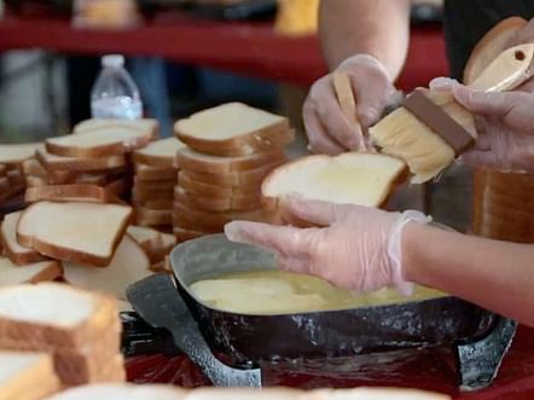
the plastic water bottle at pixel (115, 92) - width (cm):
7.5
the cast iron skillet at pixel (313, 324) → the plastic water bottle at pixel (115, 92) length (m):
1.223
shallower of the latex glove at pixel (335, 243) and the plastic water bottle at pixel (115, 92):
latex glove
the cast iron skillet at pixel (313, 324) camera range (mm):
1432
